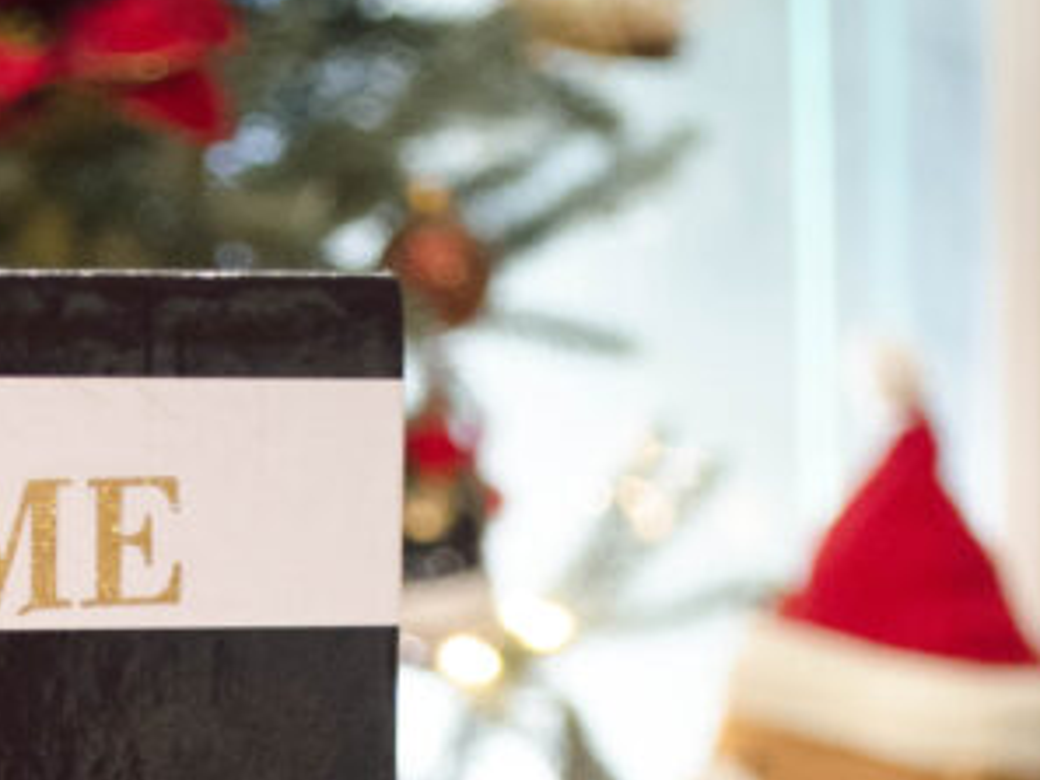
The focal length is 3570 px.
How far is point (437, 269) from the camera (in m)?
1.856
